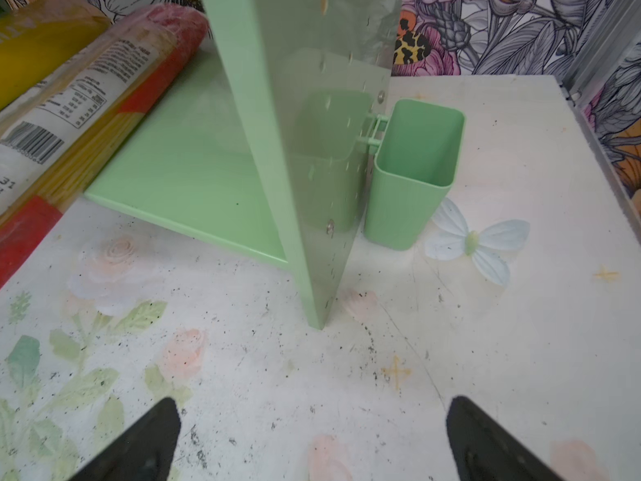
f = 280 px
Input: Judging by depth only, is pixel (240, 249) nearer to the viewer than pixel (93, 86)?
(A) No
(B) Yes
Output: (B) Yes
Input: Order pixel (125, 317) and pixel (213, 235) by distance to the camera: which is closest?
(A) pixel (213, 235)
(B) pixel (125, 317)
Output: (A) pixel (213, 235)
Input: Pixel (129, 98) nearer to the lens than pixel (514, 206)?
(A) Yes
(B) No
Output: (A) Yes
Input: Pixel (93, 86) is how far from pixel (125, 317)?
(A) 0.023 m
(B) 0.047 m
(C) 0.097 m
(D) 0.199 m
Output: (D) 0.199 m
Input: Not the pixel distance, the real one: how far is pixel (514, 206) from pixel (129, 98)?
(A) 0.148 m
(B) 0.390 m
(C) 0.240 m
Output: (B) 0.390 m
